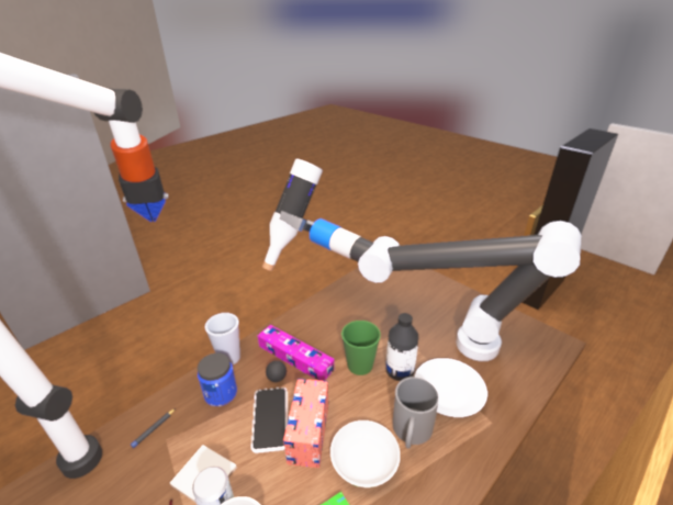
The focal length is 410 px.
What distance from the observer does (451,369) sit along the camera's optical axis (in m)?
0.94

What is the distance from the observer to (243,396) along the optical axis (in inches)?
35.21

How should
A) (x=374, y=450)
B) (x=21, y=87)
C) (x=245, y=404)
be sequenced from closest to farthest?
(x=21, y=87) → (x=374, y=450) → (x=245, y=404)

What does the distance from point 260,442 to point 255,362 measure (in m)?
0.22

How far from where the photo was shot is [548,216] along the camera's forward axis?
85.03 inches

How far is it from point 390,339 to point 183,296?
2.01 m

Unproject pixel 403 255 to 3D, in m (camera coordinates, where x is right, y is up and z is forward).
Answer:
(0.149, -0.007, 0.912)

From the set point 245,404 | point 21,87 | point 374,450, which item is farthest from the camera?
point 245,404

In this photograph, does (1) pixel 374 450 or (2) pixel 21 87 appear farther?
(1) pixel 374 450

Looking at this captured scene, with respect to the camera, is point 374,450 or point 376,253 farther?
point 376,253

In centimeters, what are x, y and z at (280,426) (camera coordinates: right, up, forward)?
(-11.3, -35.2, 82.3)

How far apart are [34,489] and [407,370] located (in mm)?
744

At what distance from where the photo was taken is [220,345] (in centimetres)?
92.0

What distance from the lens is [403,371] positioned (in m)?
0.91

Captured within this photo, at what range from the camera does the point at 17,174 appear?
1.88 m

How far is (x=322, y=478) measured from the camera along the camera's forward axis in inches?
29.29

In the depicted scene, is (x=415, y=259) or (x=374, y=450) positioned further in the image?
(x=415, y=259)

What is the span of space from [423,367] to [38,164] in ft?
6.60

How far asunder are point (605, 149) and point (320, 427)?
2079mm

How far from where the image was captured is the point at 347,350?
0.90 metres

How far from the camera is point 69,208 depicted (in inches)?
82.54

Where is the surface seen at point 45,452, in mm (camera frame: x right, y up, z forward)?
(-1229, -847, 1712)

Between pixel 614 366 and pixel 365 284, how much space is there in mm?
1639
